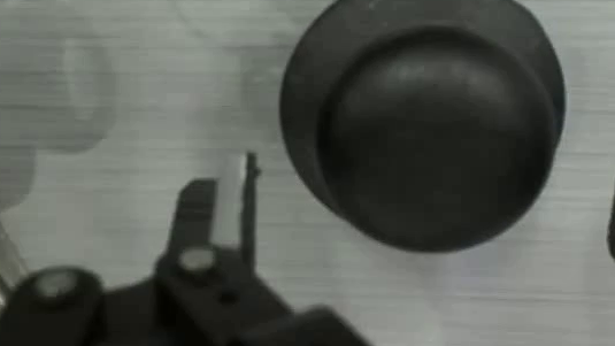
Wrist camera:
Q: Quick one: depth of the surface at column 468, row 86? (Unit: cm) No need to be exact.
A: 16 centimeters
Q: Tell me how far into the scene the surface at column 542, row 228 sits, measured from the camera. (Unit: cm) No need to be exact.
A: 23 centimeters
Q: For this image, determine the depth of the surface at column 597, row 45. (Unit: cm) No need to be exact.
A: 21 centimeters
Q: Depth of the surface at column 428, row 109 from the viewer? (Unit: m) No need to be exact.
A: 0.16 meters
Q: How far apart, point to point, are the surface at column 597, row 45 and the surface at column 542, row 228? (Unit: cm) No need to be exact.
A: 5 centimeters
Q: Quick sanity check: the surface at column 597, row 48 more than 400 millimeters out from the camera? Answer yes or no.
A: No
